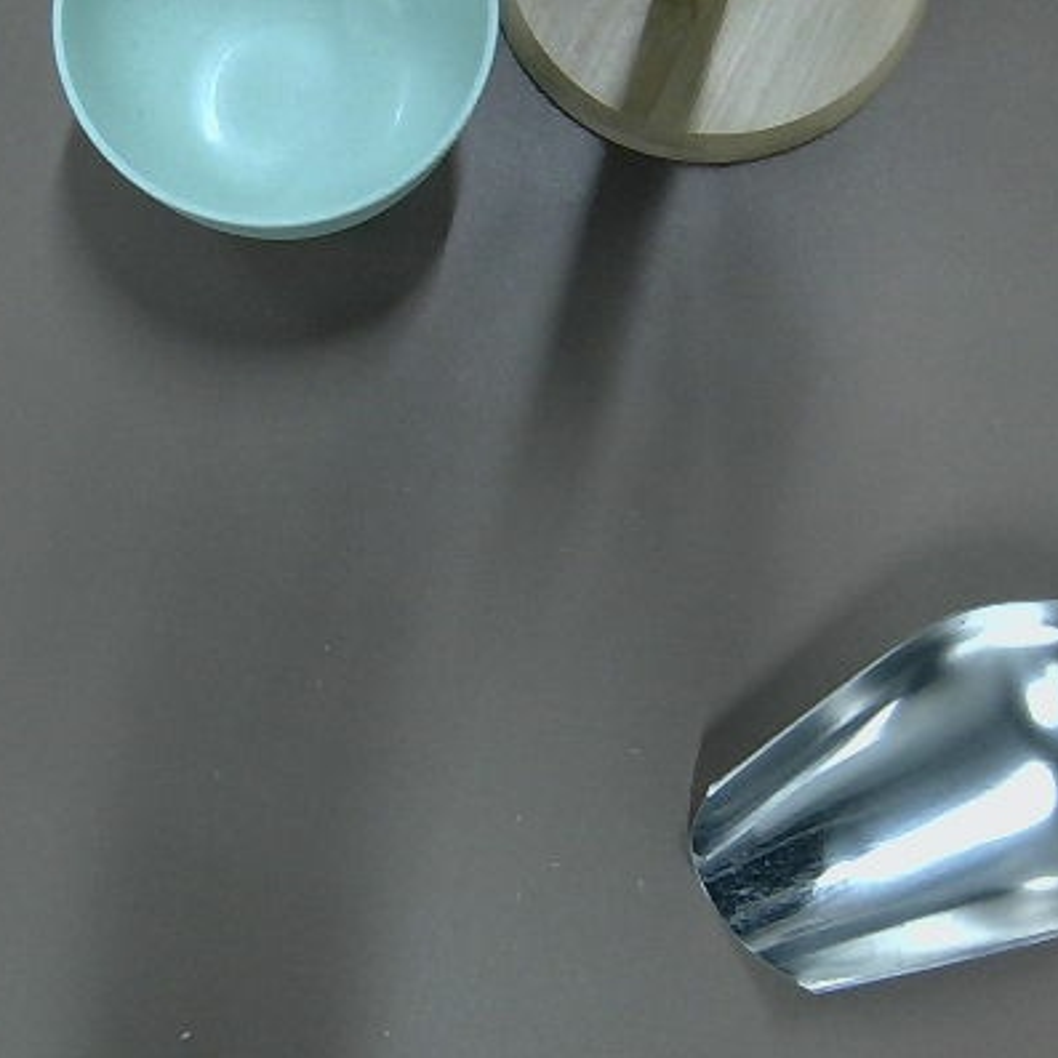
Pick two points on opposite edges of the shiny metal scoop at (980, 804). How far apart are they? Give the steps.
Real span ≈ 10.0 cm
Edge pixels: (936, 624), (1016, 945)
Apparent span = √((1016 - 936)² + (945 - 624)²) = 331 px
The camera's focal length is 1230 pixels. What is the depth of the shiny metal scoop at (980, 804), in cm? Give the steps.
Depth = focal length × real span / apparent span = 1230 × 10.0 / 331 = 37.2 cm
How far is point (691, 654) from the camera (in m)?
0.402
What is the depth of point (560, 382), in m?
0.413
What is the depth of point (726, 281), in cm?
41.5
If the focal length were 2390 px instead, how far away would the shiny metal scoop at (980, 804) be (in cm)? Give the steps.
Depth = focal length × real span / apparent span = 2390 × 10.0 / 331 = 72.2 cm
